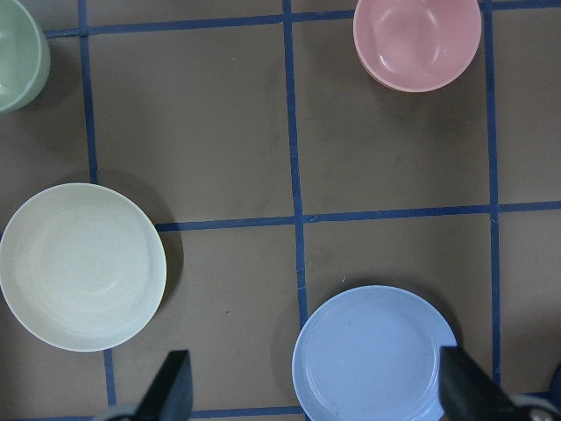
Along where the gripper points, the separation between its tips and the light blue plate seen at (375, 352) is 33.2 cm.
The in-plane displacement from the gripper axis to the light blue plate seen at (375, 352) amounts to 10.1 cm right and 15.2 cm down.
